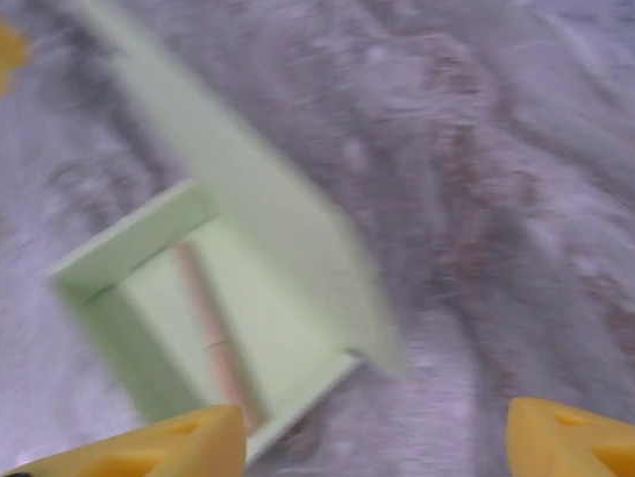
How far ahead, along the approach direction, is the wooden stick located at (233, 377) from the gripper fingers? about 5.9 in
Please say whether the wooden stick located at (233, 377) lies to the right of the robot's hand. nope
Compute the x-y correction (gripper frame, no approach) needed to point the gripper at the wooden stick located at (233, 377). left: 3.3 in, down: 4.6 in
